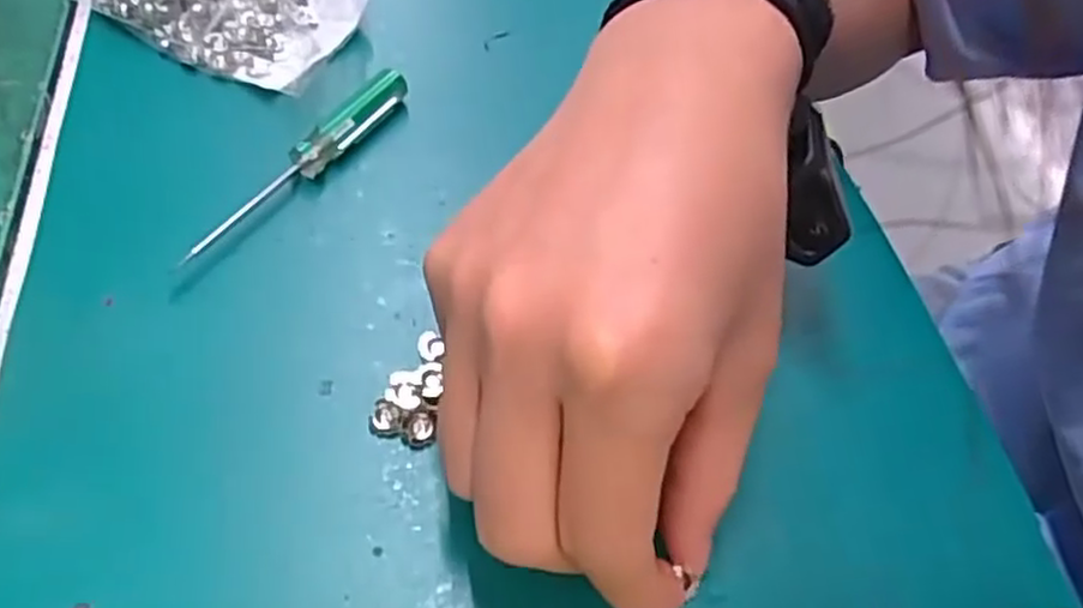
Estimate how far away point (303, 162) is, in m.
0.307
